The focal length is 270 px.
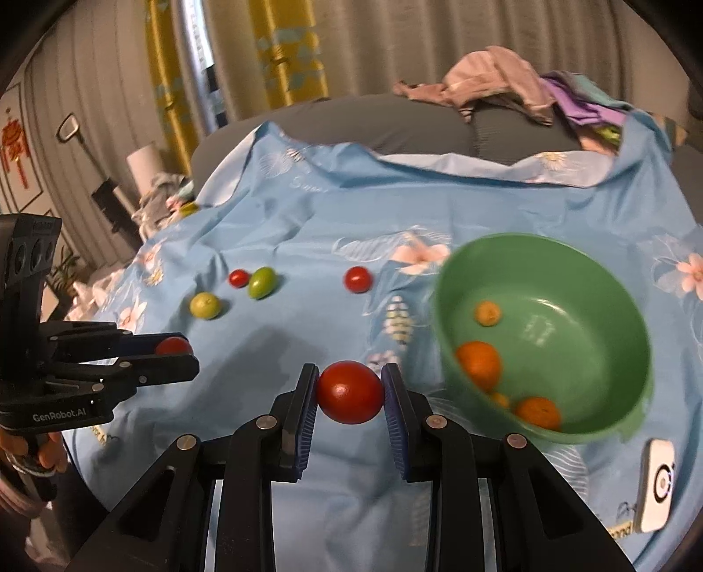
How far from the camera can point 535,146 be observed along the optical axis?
40.3cm

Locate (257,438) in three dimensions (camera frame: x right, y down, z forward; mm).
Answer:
(-27, 40, 69)

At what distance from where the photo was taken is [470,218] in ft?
1.288

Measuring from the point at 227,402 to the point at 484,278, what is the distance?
28.5 cm

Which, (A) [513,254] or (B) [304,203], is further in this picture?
(B) [304,203]

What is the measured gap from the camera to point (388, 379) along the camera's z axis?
10.6 cm

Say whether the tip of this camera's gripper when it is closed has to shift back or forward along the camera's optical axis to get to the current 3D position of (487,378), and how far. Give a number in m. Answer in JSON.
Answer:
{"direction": "forward", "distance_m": 0.049}

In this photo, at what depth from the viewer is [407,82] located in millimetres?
719

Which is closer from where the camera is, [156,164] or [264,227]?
[264,227]

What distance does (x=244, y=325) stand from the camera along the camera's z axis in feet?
1.012

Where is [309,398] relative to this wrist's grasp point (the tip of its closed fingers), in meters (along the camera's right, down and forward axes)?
(-0.016, -0.001, -0.036)

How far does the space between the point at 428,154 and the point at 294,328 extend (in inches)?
18.09

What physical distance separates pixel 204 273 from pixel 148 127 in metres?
1.230

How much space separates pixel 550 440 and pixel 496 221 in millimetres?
362

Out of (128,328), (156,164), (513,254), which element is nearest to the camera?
(513,254)

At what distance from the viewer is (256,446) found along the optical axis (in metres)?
0.066

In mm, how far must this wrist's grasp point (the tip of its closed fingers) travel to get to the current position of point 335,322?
163

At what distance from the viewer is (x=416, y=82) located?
70.9 cm

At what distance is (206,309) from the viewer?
1.009 feet

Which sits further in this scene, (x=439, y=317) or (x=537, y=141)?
(x=537, y=141)

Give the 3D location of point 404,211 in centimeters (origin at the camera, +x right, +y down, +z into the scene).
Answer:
(9.2, -15.4, 43.9)

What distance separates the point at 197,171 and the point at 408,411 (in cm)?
84.1

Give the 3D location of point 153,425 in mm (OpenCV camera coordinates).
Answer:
(-207, 130, 207)

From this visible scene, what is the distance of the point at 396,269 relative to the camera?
0.283m

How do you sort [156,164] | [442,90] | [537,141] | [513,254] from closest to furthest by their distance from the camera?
[513,254], [537,141], [442,90], [156,164]

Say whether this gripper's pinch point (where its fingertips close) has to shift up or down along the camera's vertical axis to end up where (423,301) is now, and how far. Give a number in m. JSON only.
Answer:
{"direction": "up", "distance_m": 0.037}

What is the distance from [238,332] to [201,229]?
325 mm
